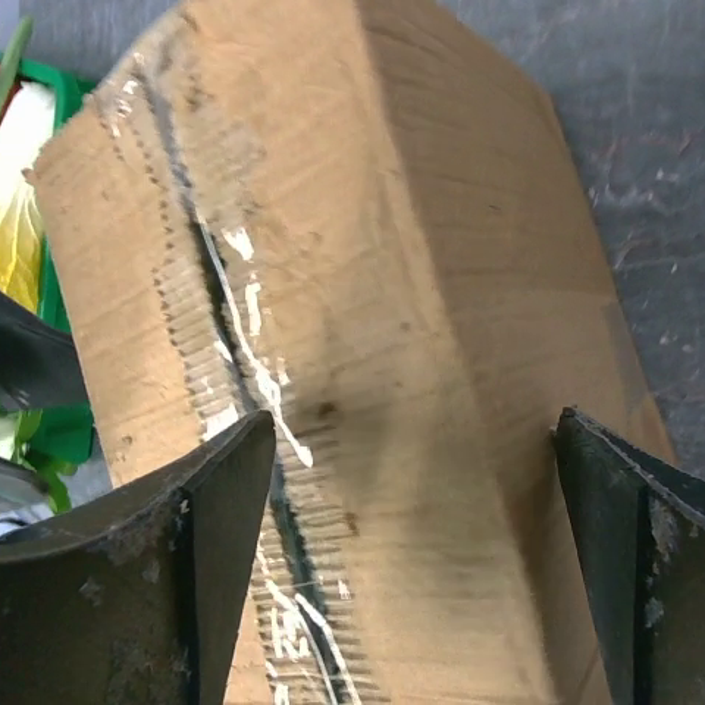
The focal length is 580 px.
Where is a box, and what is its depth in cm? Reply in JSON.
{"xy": [325, 194], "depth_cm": 13.7}
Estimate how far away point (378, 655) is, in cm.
14.8
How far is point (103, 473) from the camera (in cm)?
55.9
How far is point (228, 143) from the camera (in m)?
0.152
